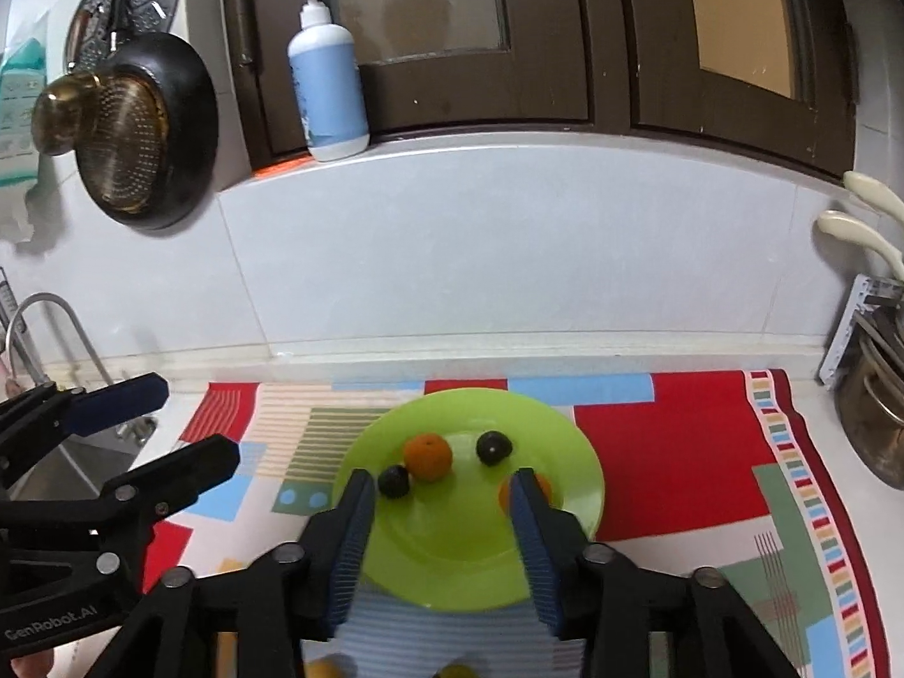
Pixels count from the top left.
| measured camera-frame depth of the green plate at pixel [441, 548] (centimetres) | 28 |
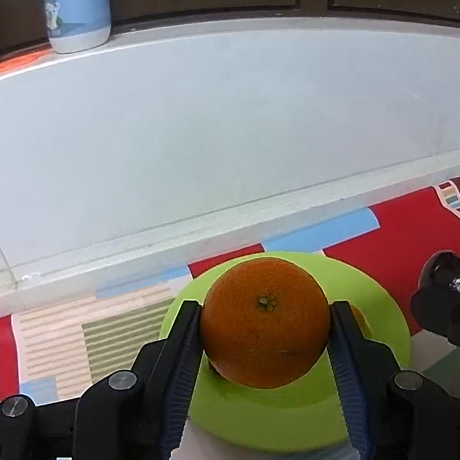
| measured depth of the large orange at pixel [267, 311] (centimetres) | 10 |
